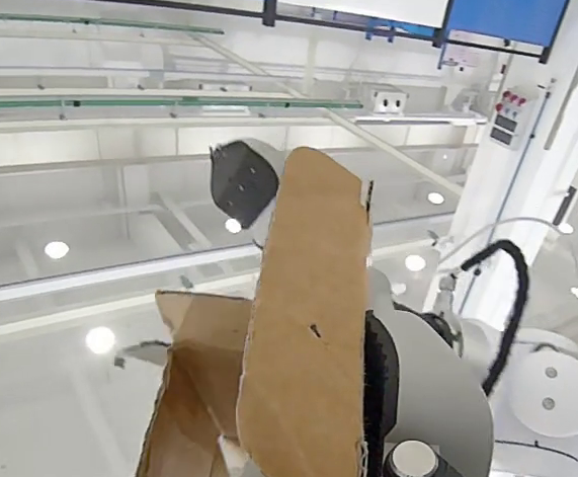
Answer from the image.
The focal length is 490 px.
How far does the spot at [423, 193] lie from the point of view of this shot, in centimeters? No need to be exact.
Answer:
511 cm
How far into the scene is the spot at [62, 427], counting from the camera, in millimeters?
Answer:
3484 mm
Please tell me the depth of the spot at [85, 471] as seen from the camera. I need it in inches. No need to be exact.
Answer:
130 in
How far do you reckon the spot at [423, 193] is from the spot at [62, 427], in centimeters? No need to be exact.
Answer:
378 cm
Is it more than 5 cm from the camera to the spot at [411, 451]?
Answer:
yes
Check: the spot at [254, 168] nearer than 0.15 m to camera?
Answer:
no
